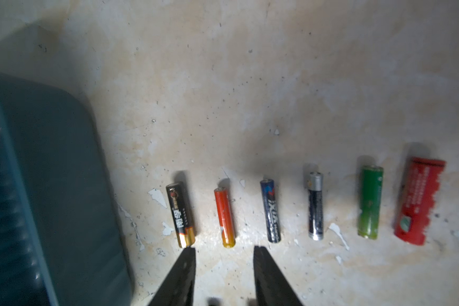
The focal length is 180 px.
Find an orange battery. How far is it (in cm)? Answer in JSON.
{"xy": [220, 191], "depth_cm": 13.5}
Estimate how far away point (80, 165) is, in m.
0.14
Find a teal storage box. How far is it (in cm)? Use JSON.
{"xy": [42, 260], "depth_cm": 10.7}
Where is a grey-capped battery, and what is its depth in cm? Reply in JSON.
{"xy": [314, 184], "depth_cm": 11.7}
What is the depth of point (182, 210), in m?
0.14
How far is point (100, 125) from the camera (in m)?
0.17
